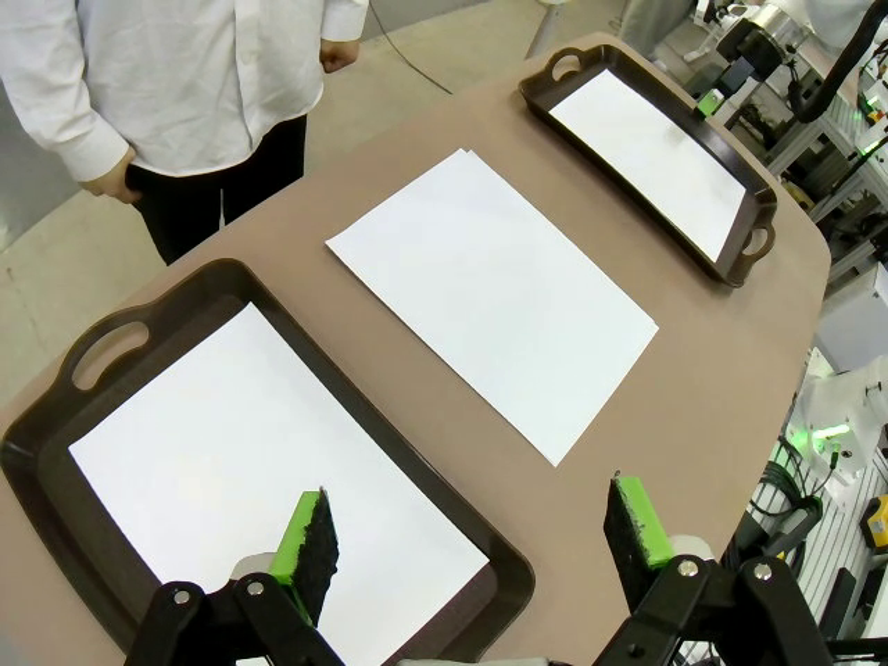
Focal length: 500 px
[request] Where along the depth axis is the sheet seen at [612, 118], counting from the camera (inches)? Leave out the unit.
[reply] 25.7
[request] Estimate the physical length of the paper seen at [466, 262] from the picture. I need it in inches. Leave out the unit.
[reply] 11.8
